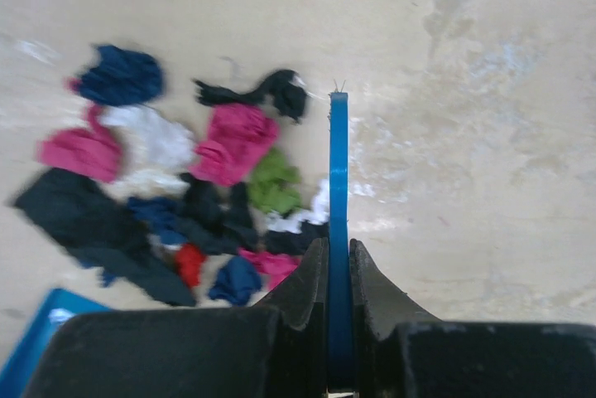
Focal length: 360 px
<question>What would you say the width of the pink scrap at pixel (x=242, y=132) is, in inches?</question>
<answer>1.8 in</answer>
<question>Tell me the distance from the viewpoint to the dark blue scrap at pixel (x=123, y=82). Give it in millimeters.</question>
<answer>262 mm</answer>
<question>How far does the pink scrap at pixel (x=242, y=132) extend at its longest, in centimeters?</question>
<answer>6.7 cm</answer>
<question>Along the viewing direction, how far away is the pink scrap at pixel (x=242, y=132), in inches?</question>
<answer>11.0 in</answer>
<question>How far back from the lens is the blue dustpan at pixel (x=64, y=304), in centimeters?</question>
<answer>30.0 cm</answer>
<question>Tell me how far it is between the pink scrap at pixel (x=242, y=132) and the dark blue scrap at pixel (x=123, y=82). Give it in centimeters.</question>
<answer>9.2 cm</answer>
